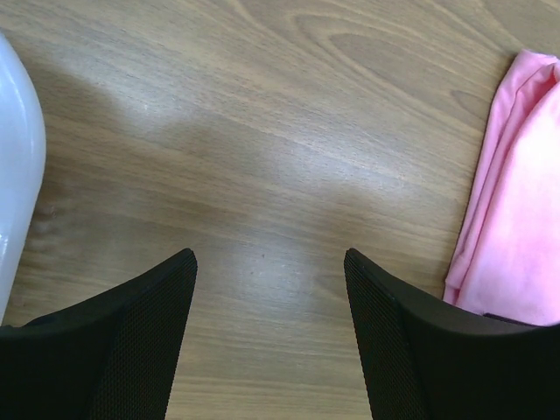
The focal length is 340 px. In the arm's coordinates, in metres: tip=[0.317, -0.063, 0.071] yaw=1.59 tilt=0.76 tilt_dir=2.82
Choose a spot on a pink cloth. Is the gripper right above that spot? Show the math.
Pink cloth: pixel (504, 270)
Going straight down, the gripper lands at: (241, 224)
Error right in the picture ~ 0.202 m
Error up in the picture ~ -0.049 m
Picture right, in the arm's axes = (cos(yaw), sin(yaw)) = (cos(1.59), sin(1.59)) = (-0.019, 1.000)
Picture up, in the arm's axes = (-sin(yaw), cos(yaw)) = (-1.000, -0.019)
Move = error right * picture right + error up * picture up = 0.202 * (-0.019, 1.000) + (-0.049) * (-1.000, -0.019) = (0.045, 0.203) m
Goal = tip + move = (0.317, -0.063) + (0.045, 0.203) = (0.362, 0.140) m
Distance to move = sqrt(0.045**2 + 0.203**2) = 0.208 m
Lined up (within 0.02 m)? 0.208 >= 0.02, so no
